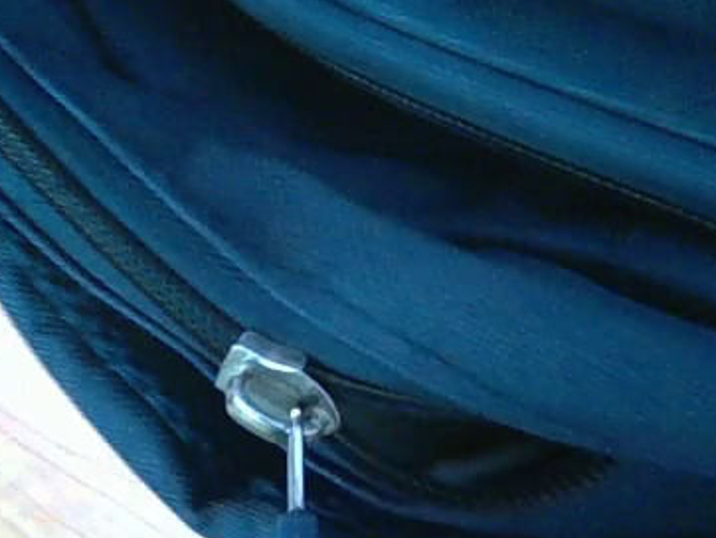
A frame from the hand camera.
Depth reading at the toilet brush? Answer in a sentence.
No toilet brush in view, so I can't say.
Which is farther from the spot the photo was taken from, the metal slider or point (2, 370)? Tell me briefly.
Farther: point (2, 370)
